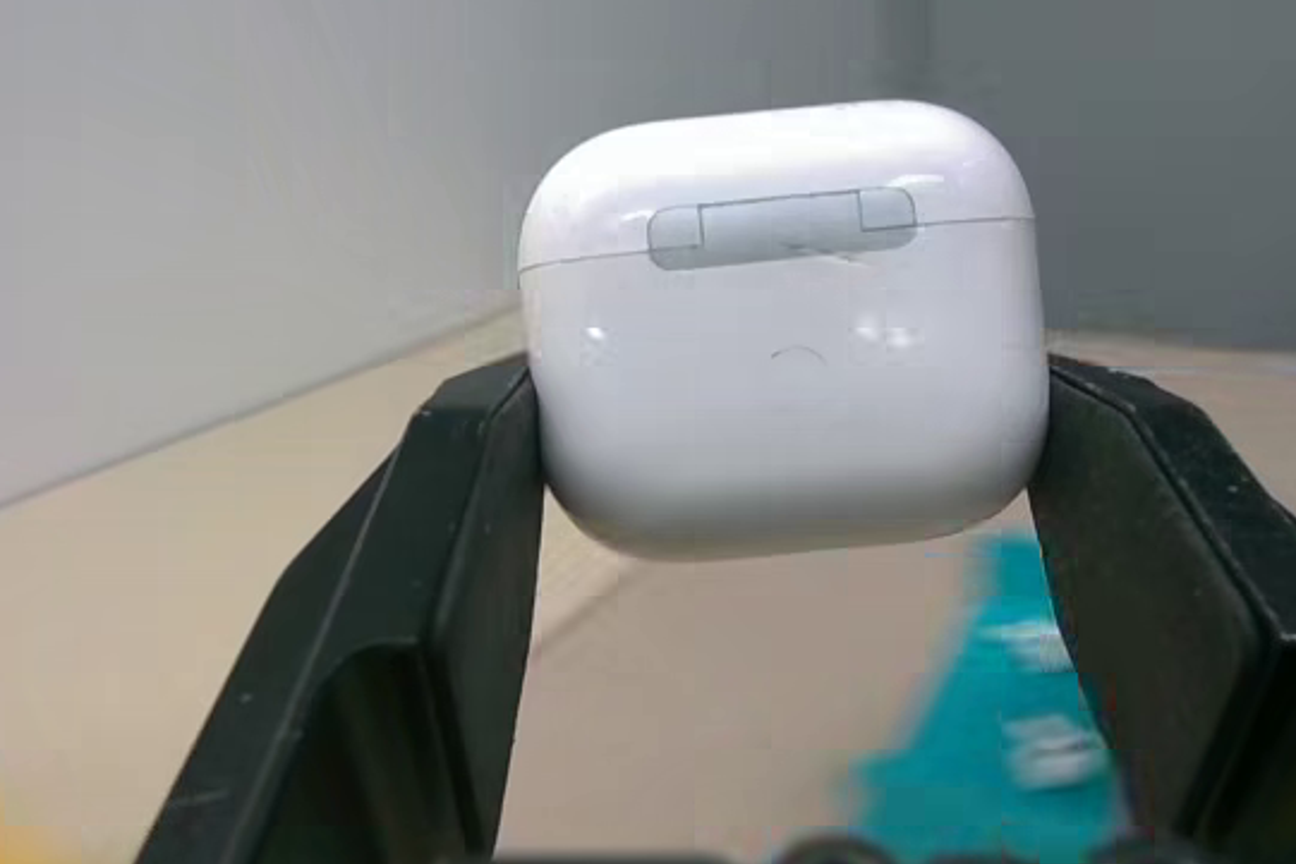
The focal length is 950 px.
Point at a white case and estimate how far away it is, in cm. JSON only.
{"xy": [786, 350], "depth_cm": 8.7}
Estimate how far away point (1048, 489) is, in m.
0.095
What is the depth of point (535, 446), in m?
0.093
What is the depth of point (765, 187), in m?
0.088
